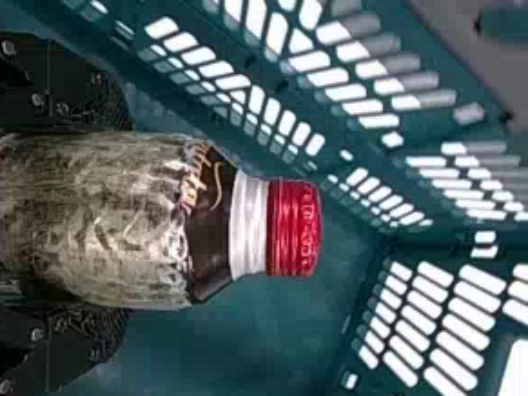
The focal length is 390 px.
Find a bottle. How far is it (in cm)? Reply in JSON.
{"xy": [98, 218], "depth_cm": 13.0}
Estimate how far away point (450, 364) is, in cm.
27.5
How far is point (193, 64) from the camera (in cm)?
26.9
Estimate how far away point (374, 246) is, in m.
0.399
